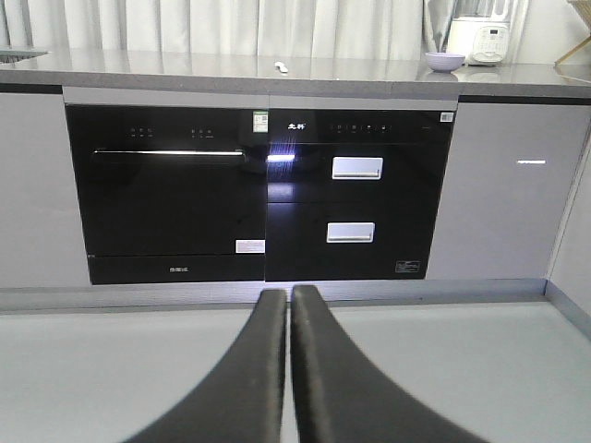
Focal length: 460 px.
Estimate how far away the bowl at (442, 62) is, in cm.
146.1
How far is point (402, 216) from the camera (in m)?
1.571
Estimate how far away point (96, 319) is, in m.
1.547
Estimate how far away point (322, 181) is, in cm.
148.0
